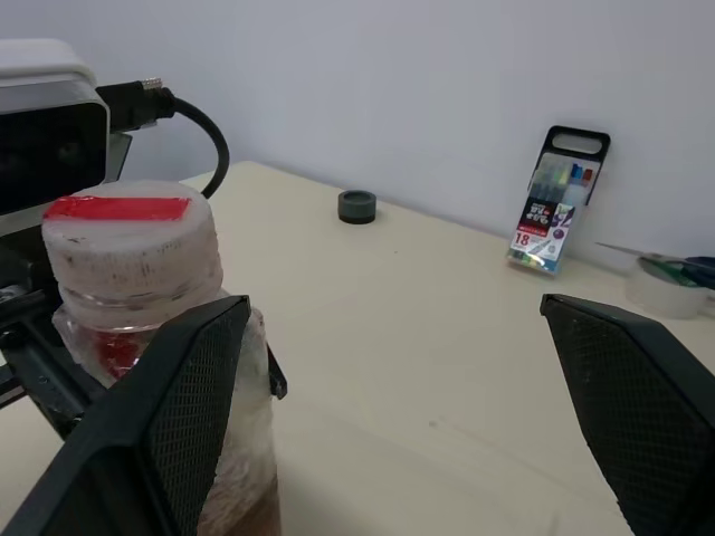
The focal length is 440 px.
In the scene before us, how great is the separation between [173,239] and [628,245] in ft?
2.041

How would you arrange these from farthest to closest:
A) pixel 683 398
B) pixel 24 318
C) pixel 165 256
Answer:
pixel 24 318 > pixel 165 256 > pixel 683 398

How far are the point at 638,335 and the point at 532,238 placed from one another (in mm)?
530

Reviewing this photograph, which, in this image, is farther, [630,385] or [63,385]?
[63,385]

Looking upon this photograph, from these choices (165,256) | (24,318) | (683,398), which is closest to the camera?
(683,398)

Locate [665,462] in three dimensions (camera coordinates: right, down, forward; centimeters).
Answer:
(4.6, 2.9, 6.4)

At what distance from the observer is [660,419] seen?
65 millimetres

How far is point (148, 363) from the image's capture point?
0.068 metres

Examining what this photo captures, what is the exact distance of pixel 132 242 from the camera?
0.324 ft

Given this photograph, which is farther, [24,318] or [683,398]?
[24,318]

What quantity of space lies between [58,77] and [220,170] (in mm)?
111

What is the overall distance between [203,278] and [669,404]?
0.325 feet

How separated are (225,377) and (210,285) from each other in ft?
0.118

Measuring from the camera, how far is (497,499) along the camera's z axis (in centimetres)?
31.4

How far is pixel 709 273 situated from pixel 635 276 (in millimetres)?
73

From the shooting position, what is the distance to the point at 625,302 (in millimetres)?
534

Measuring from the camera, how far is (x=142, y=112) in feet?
0.511

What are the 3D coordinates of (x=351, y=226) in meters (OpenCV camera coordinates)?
(-0.001, -0.066, 0.678)

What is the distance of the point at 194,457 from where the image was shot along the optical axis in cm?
7.0

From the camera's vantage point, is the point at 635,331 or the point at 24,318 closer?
the point at 635,331

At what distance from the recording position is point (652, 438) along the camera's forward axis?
0.219ft

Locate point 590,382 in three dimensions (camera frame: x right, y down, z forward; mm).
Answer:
(46, 22, 84)

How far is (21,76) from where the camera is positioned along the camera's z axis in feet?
0.381
